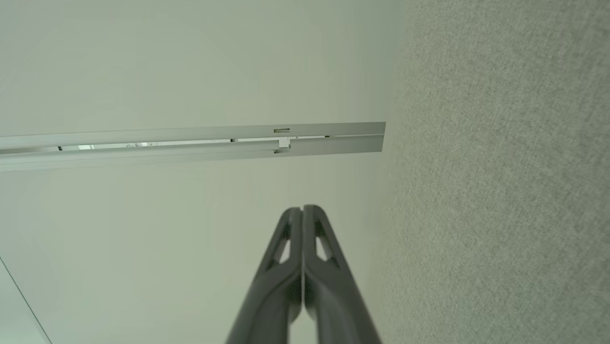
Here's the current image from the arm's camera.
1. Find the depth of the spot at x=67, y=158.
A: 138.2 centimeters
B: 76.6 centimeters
B
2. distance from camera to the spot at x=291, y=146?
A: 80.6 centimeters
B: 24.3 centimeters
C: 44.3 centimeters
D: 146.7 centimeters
A
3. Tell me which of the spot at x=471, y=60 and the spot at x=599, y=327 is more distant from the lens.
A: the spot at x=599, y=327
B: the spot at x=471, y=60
B
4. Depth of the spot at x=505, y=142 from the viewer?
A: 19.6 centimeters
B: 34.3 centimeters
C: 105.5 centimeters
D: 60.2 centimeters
A
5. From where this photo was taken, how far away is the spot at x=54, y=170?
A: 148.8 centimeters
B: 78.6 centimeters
B
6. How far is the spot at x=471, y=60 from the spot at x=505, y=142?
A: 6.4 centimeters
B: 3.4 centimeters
A
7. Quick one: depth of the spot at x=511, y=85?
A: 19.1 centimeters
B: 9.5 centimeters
A
